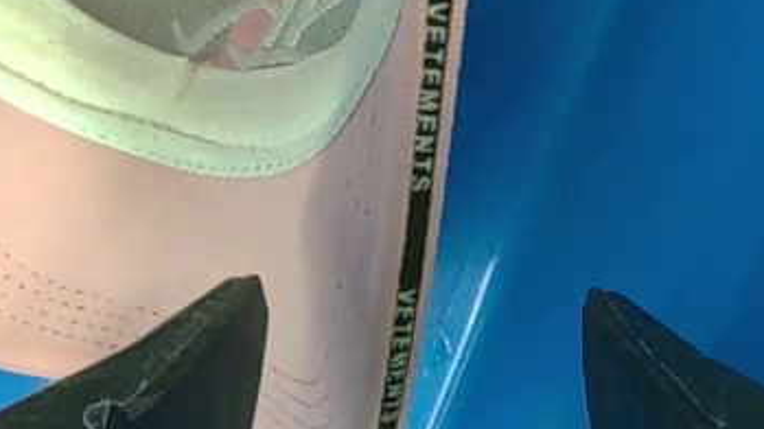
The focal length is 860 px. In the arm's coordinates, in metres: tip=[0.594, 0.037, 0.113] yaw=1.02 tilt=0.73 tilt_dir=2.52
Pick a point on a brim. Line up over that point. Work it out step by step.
Brim: pixel (31, 244)
Where the gripper would land: (420, 302)
Gap right in the image ≈ -0.091 m
Gap up in the image ≈ -0.002 m
Image right, in the arm's axes = (cos(yaw), sin(yaw)) = (cos(1.02), sin(1.02)) = (0.523, 0.852)
Image up, in the arm's axes = (-sin(yaw), cos(yaw)) = (-0.852, 0.523)
Move = gap right × image right + gap up × image up = -0.091 × (0.523, 0.852) + (-0.002) × (-0.852, 0.523) = (-0.046, -0.079) m
New position = tip + move = (0.594, 0.037) + (-0.046, -0.079) = (0.548, -0.042) m
Distance to move = √((-0.046)² + (-0.079)²) = 0.091 m
Lined up to begin with (within 0.02 m)? 0.091 ≥ 0.02, so no
